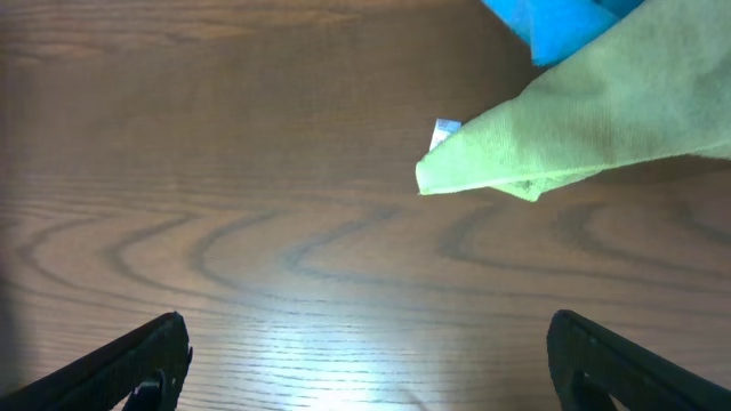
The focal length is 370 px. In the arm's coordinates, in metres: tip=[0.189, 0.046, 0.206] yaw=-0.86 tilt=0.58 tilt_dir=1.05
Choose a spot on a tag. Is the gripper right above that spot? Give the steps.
Tag: pixel (448, 126)
Spot straight below the gripper: (419, 275)
Error right in the image ≈ 0.026 m
Error up in the image ≈ 0.125 m
Image right, in the arm's axes = (cos(yaw), sin(yaw)) = (cos(-0.86), sin(-0.86)) = (0.652, -0.758)
Image up, in the arm's axes = (-sin(yaw), cos(yaw)) = (0.758, 0.652)
Move = error right × image right + error up × image up = 0.026 × (0.652, -0.758) + 0.125 × (0.758, 0.652) = (0.112, 0.062) m
Goal = tip + move = (0.189, 0.046) + (0.112, 0.062) = (0.301, 0.108) m
Distance to move = √(0.112² + 0.062²) = 0.128 m
Lined up (within 0.02 m)? 0.128 ≥ 0.02, so no
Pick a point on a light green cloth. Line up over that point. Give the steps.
Light green cloth: pixel (628, 106)
Spot straight below the gripper: (419, 275)
Error right in the image ≈ 0.140 m
Error up in the image ≈ 0.115 m
Image right, in the arm's axes = (cos(yaw), sin(yaw)) = (cos(-0.86), sin(-0.86)) = (0.652, -0.758)
Image up, in the arm's axes = (-sin(yaw), cos(yaw)) = (0.758, 0.652)
Move = error right × image right + error up × image up = 0.140 × (0.652, -0.758) + 0.115 × (0.758, 0.652) = (0.178, -0.031) m
Goal = tip + move = (0.189, 0.046) + (0.178, -0.031) = (0.367, 0.015) m
Distance to move = √(0.178² + (-0.031)²) = 0.181 m
Lined up to begin with (within 0.02 m)? 0.181 ≥ 0.02, so no
